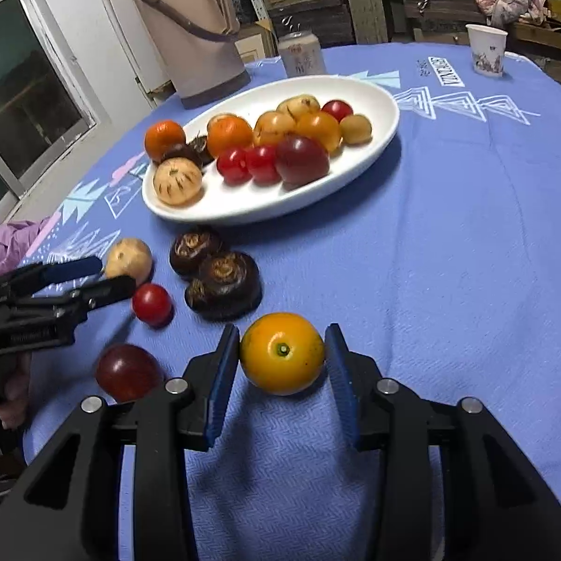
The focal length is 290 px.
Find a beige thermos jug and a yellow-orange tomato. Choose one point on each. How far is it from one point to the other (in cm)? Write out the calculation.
Beige thermos jug: at (206, 43), depth ~ 40.5 cm
Yellow-orange tomato: at (281, 355), depth ~ 10.4 cm
Difference in the image plane ~ 46.0 cm
Depth difference = 40.5 - 10.4 = 30.1 cm
Total distance = sqrt(difference in the image plane**2 + depth difference**2) = sqrt(46.0**2 + 30.1**2) = 55.0 cm
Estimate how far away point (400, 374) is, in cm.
11.9
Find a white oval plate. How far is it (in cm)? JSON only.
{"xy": [216, 203], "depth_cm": 23.7}
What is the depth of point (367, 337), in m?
0.137
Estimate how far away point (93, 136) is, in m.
1.124
